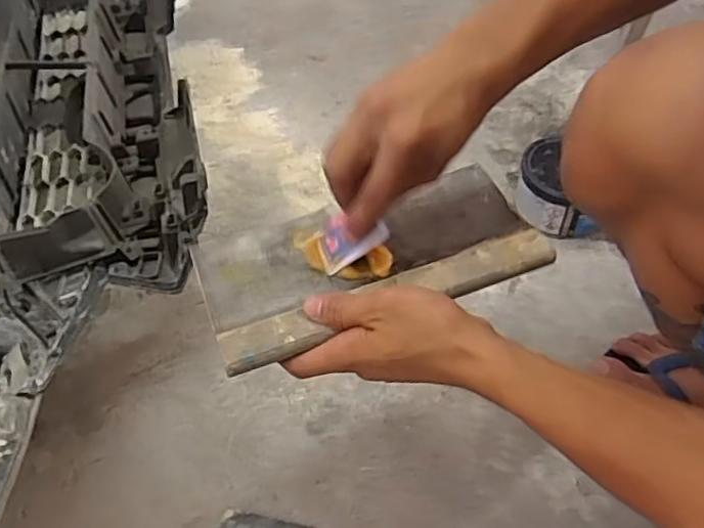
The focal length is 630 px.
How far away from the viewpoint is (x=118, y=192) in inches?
30.05

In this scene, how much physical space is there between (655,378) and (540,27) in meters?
0.39

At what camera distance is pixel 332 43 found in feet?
3.68

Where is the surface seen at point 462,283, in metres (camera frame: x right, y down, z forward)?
(0.078, 0.014, 0.440)

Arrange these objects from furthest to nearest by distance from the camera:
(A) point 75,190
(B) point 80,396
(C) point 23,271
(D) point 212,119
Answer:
(D) point 212,119 > (A) point 75,190 > (B) point 80,396 > (C) point 23,271

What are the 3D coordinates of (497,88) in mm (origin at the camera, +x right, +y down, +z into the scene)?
(97, -117, 415)

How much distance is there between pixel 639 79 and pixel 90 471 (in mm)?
603

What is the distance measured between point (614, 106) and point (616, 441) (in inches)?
7.17

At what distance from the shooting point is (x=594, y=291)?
0.75 m

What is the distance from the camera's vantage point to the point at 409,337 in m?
0.38

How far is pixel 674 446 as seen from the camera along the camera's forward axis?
336mm

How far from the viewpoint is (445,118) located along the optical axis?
396 millimetres

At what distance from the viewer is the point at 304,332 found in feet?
1.37

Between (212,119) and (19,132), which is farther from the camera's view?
(212,119)

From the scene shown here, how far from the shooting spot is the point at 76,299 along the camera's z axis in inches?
23.10

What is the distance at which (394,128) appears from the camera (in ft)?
1.27

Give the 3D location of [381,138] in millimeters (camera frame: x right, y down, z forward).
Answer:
(18, -79, 393)

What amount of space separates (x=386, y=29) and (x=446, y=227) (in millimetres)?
765

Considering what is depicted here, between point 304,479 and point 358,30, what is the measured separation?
2.725 feet

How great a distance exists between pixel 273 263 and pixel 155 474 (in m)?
0.30

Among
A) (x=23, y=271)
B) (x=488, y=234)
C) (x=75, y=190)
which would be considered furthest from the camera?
(x=75, y=190)

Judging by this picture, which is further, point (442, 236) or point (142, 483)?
point (142, 483)

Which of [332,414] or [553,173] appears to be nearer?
[332,414]
